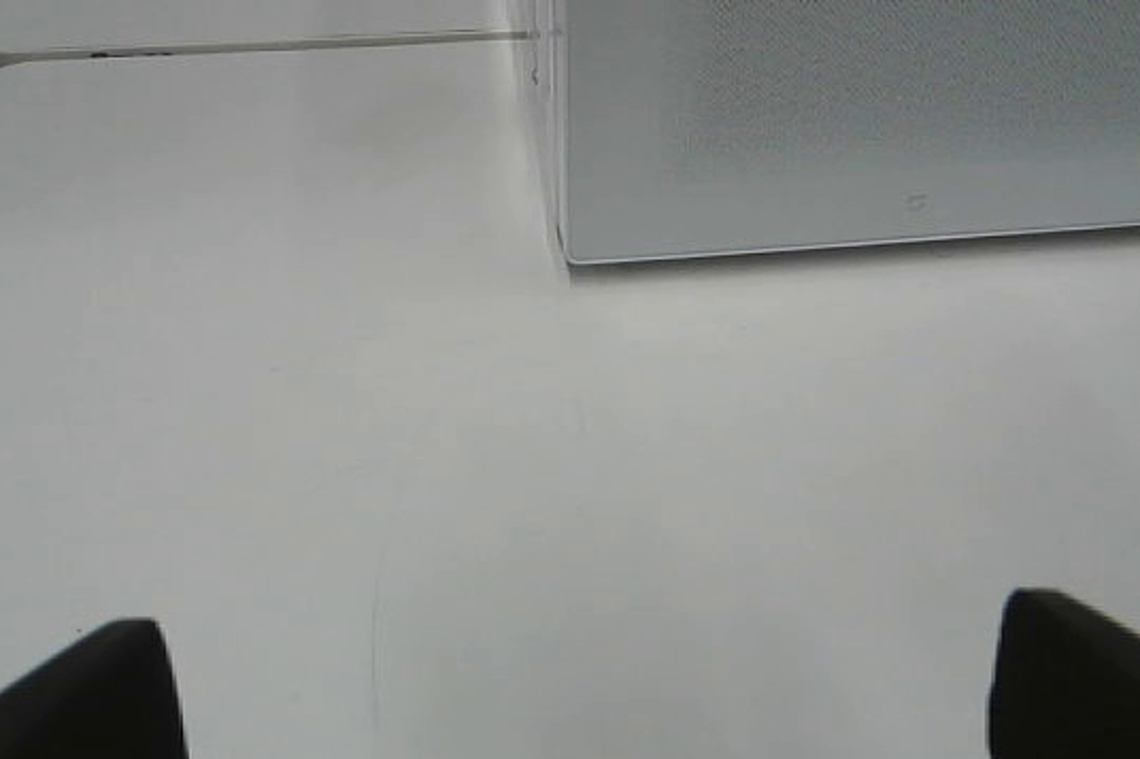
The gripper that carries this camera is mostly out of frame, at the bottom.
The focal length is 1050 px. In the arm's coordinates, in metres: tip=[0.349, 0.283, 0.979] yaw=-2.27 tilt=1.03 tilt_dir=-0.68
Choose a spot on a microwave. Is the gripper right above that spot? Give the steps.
Microwave: pixel (894, 107)
Spot straight below the gripper: below the image
Offset right in the image ≈ 0.142 m
Offset up in the image ≈ 0.382 m
Image right, in the arm's axes = (cos(yaw), sin(yaw)) = (cos(-2.27), sin(-2.27)) = (-0.644, -0.765)
Image up, in the arm's axes = (-sin(yaw), cos(yaw)) = (0.765, -0.644)
Move = offset right × image right + offset up × image up = 0.142 × (-0.644, -0.765) + 0.382 × (0.765, -0.644) = (0.201, -0.355) m
Target = tip + move = (0.349, 0.283) + (0.201, -0.355) = (0.550, -0.072) m
Distance to move = √(0.201² + (-0.355)²) = 0.408 m
Lined up (within 0.02 m)? 0.408 ≥ 0.02, so no
